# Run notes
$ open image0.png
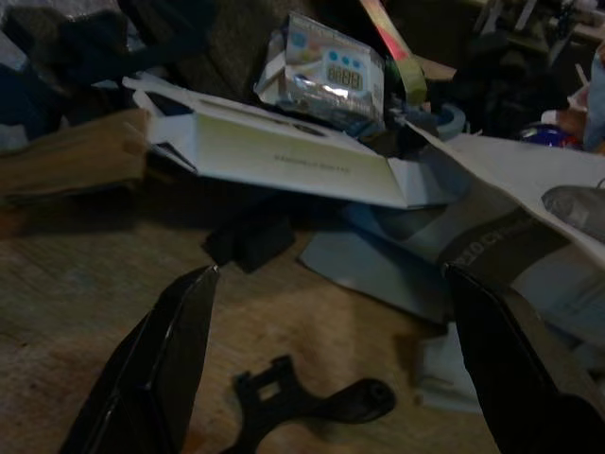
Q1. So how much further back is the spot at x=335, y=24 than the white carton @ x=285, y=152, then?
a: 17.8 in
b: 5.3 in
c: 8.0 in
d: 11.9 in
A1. b: 5.3 in

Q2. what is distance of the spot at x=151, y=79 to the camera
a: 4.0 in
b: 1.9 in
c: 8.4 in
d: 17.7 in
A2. c: 8.4 in

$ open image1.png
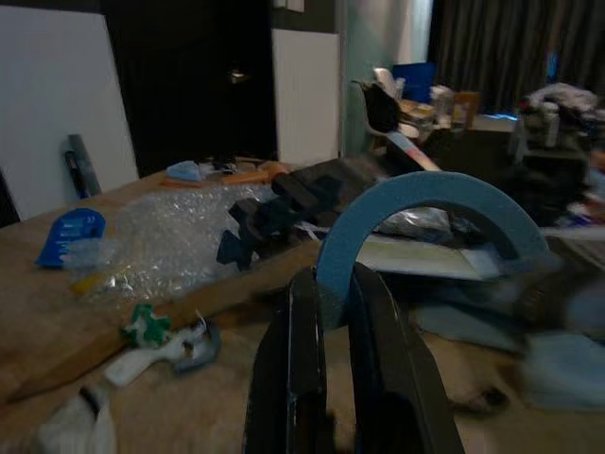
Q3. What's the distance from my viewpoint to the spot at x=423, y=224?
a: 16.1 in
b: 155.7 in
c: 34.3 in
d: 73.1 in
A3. a: 16.1 in

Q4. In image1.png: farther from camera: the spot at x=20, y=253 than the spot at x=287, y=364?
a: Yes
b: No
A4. a: Yes

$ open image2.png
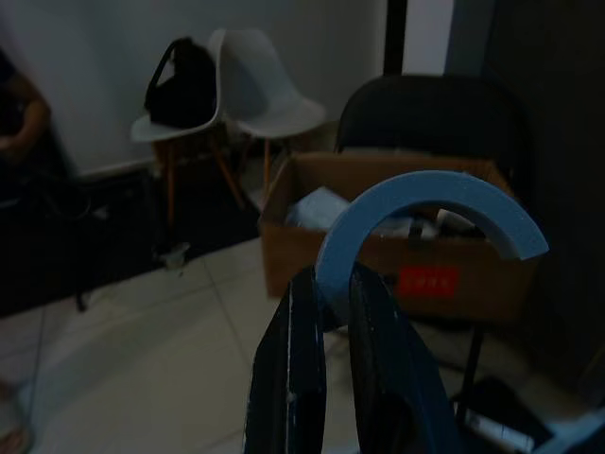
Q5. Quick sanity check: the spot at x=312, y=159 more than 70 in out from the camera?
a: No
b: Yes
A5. a: No

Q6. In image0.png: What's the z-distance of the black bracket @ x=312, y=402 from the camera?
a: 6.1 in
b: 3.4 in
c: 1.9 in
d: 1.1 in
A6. a: 6.1 in

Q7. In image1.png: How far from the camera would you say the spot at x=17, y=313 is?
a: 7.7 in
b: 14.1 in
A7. b: 14.1 in

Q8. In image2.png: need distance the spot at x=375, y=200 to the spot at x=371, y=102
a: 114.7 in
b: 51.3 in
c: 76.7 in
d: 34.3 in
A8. d: 34.3 in

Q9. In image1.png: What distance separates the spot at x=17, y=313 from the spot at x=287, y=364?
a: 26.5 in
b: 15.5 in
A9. b: 15.5 in

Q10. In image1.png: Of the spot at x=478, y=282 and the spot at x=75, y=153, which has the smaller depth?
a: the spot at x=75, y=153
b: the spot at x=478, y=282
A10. b: the spot at x=478, y=282

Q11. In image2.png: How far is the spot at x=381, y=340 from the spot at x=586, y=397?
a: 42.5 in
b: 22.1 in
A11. a: 42.5 in

